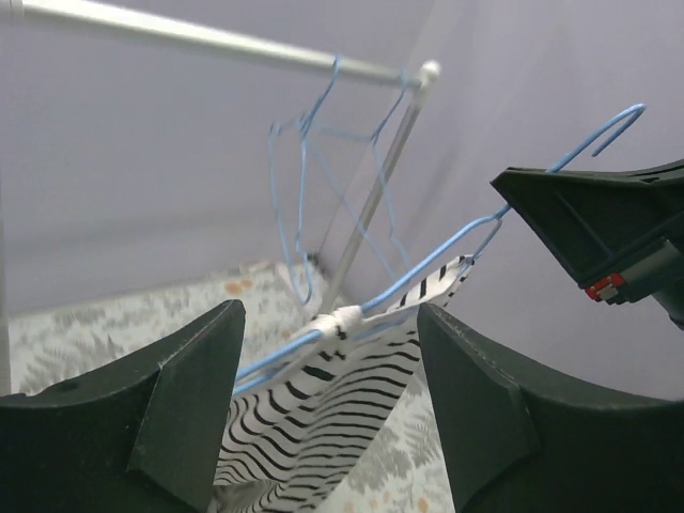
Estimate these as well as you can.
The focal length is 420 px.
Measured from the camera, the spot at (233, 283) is 0.95 metres away.
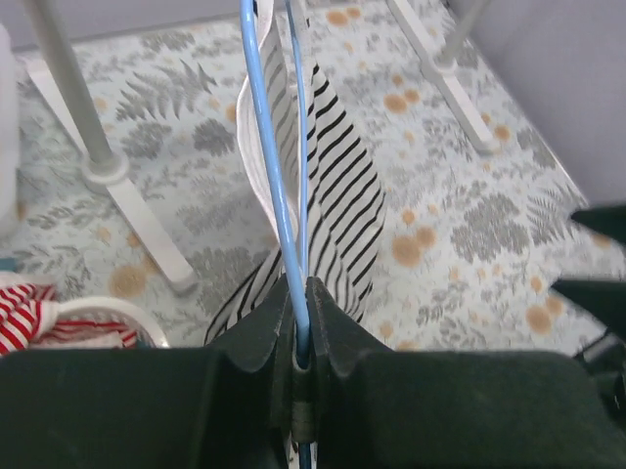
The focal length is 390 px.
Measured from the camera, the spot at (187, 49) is 0.59 metres away.
